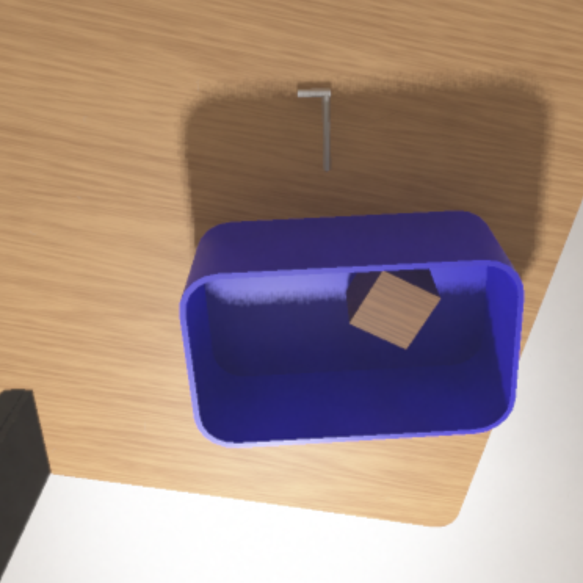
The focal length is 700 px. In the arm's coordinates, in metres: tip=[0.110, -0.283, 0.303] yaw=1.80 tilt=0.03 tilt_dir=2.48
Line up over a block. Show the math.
Block: at (392, 303)
Where the gripper would land: (325, 71)
Offset right in the picture ≈ 0.034 m
Offset up in the picture ≈ -0.122 m
Picture right, in the arm's axes = (cos(yaw), sin(yaw)) = (cos(1.80), sin(1.80)) = (-0.227, 0.974)
Picture up, in the arm's axes = (-sin(yaw), cos(yaw)) = (-0.974, -0.227)
Move = offset right × picture right + offset up × picture up = 0.034 × (-0.227, 0.974) + (-0.122) × (-0.974, -0.227) = (0.111, 0.061) m
New position = tip + move = (0.110, -0.283) + (0.111, 0.061) = (0.221, -0.222) m
Distance to move = √(0.111² + 0.061²) = 0.127 m
Lined up before moving (within 0.02 m)? 0.127 ≥ 0.02, so no
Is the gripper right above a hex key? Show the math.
Hex key: at (326, 121)
Where the gripper would land: (325, 71)
Offset right in the picture ≈ 0.001 m
Offset up in the picture ≈ -0.027 m
Picture right, in the arm's axes = (cos(yaw), sin(yaw)) = (cos(1.80), sin(1.80)) = (-0.227, 0.974)
Picture up, in the arm's axes = (-sin(yaw), cos(yaw)) = (-0.974, -0.227)
Move = offset right × picture right + offset up × picture up = 0.001 × (-0.227, 0.974) + (-0.027) × (-0.974, -0.227) = (0.026, 0.007) m
New position = tip + move = (0.110, -0.283) + (0.026, 0.007) = (0.136, -0.276) m
Distance to move = √(0.026² + 0.007²) = 0.027 m
Lined up (within 0.02 m)? 0.027 ≥ 0.02, so no
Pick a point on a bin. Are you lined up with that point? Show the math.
Bin: at (329, 367)
Where the gripper would land: (325, 71)
Offset right in the picture ≈ 0.000 m
Offset up in the picture ≈ -0.190 m
Picture right, in the arm's axes = (cos(yaw), sin(yaw)) = (cos(1.80), sin(1.80)) = (-0.227, 0.974)
Picture up, in the arm's axes = (-sin(yaw), cos(yaw)) = (-0.974, -0.227)
Move = offset right × picture right + offset up × picture up = 0.000 × (-0.227, 0.974) + (-0.190) × (-0.974, -0.227) = (0.185, 0.043) m
New position = tip + move = (0.110, -0.283) + (0.185, 0.043) = (0.295, -0.240) m
Distance to move = √(0.185² + 0.043²) = 0.190 m
Lined up (within 0.02 m)? 0.190 ≥ 0.02, so no
